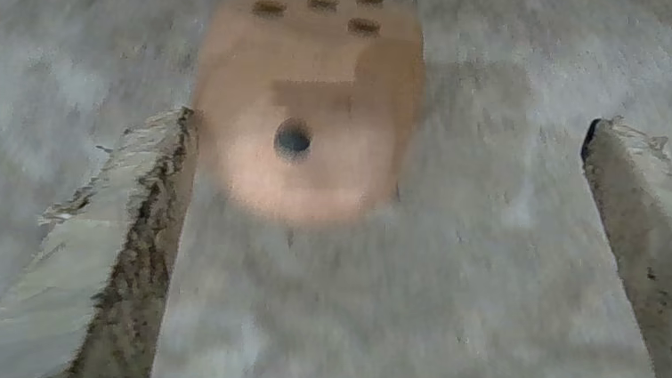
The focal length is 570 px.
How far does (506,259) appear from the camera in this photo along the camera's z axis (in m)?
0.216

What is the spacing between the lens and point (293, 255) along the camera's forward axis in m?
0.227

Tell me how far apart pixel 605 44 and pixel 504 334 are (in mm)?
121

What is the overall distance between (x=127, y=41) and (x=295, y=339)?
0.139 m

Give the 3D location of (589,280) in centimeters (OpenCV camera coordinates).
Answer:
(9.6, 3.5, 21.6)

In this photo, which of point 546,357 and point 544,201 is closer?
point 544,201

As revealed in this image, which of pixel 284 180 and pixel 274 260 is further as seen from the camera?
pixel 274 260

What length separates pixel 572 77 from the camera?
179mm

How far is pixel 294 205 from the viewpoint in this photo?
5.75 inches

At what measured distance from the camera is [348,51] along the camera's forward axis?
133mm

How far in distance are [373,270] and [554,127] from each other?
0.087m

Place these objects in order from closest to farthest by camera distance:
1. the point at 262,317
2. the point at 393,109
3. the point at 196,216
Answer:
the point at 393,109, the point at 196,216, the point at 262,317

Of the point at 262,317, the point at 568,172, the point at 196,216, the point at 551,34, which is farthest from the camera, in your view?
the point at 262,317

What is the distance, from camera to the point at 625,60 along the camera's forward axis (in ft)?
0.574

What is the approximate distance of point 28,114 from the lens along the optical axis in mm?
209

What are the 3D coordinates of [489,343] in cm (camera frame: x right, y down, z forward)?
(6.3, 6.4, 23.7)

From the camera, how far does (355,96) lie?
5.23 inches

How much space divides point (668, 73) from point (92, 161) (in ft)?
0.662

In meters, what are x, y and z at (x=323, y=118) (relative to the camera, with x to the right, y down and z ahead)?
(-0.003, -0.017, 0.134)

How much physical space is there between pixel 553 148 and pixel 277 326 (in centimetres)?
13.4

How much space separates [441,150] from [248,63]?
86mm

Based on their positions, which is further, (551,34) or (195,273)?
(195,273)

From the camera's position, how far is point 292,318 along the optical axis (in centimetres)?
24.3
